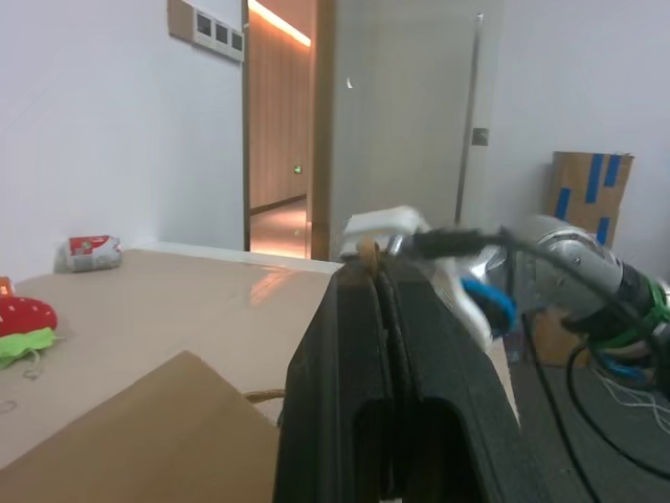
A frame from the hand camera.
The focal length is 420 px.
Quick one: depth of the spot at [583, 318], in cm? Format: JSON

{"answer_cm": 29.1}

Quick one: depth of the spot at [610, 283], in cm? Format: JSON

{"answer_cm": 27.8}

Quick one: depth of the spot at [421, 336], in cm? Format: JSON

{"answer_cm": 6.4}

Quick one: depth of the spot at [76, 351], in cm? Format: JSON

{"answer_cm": 48.7}

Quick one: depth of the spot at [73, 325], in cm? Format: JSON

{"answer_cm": 55.1}

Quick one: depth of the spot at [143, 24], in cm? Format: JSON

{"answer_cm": 87.9}

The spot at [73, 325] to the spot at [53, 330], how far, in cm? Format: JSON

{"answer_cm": 4.7}

